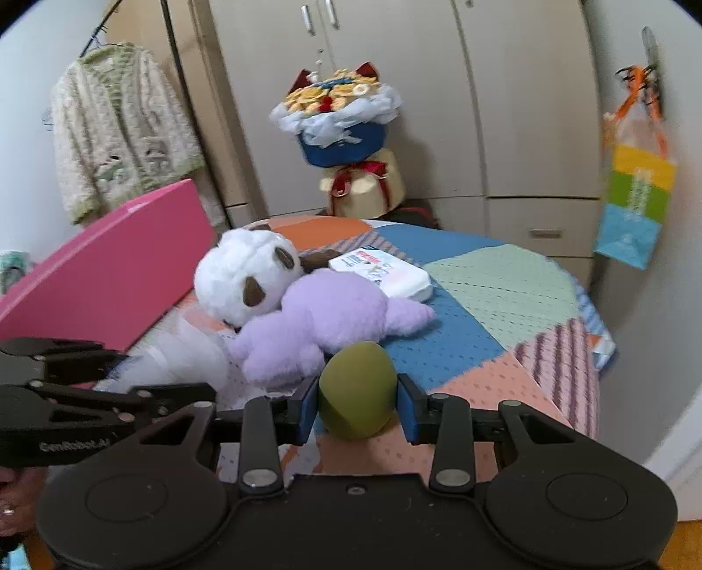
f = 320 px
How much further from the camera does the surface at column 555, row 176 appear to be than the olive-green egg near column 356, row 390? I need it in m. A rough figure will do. 0.58
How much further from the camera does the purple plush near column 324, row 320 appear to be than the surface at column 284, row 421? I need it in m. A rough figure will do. 0.09
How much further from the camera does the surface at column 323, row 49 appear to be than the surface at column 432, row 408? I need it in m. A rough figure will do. 0.57
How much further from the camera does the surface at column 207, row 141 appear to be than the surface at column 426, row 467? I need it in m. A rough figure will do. 0.93
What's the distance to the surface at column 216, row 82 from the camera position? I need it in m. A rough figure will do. 0.92
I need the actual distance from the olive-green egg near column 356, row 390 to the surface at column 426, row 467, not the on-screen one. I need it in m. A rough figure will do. 0.05
